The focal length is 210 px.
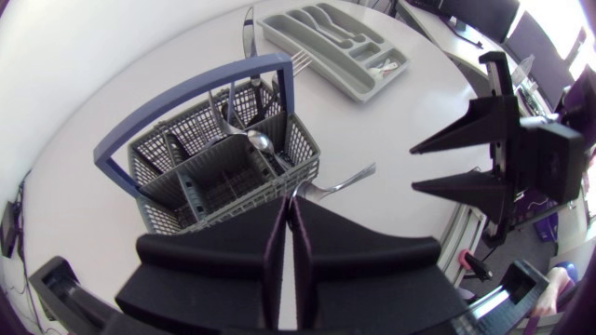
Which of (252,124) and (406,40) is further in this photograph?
(406,40)

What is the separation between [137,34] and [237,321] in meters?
0.714

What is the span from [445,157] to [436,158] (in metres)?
0.034

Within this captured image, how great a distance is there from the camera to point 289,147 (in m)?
0.330

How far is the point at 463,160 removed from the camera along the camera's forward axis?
39.3 cm

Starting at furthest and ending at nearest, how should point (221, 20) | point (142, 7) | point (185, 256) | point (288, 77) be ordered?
point (221, 20) > point (142, 7) > point (288, 77) > point (185, 256)

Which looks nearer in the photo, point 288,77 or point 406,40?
point 288,77

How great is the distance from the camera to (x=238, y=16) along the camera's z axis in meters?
0.600

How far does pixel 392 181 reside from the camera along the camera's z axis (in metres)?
0.358

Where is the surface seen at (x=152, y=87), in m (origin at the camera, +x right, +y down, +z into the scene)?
(-0.343, -0.160, 0.432)

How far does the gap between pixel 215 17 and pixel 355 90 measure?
0.547m

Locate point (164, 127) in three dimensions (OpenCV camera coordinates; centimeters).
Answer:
(-17.3, -3.3, 25.6)

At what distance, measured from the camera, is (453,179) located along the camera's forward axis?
0.124 metres

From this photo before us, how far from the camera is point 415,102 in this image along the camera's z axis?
46.1 centimetres

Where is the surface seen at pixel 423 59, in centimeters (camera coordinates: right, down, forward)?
(46.4, -32.1, 57.3)

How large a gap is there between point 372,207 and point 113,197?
0.493 m

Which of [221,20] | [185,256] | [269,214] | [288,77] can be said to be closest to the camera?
[185,256]

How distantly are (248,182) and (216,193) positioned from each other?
5.4cm

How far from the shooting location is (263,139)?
0.255 m

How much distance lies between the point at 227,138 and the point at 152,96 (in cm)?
33.2

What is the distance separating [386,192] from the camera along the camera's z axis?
34.8 centimetres

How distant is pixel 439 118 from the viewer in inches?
17.55
